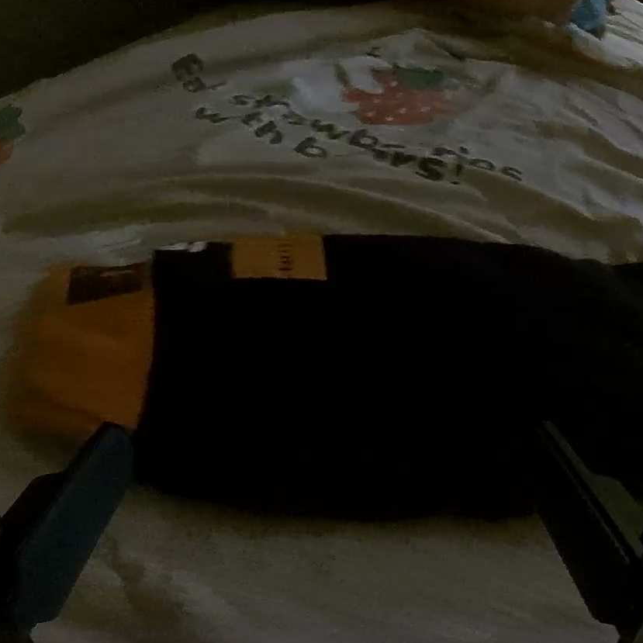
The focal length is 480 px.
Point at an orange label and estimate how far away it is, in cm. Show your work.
Pixel: (295, 257)
Opposite edges: (231, 257), (324, 257)
Size in pixels = 324 − 231 = 93 px
Real size ≈ 4.0 cm
Depth = focal length × real size ÷ size in pixels = 480 × 4.0 ÷ 93 = 20.6 cm
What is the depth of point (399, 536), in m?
0.139
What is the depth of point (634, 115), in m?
0.367
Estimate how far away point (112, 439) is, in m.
0.100
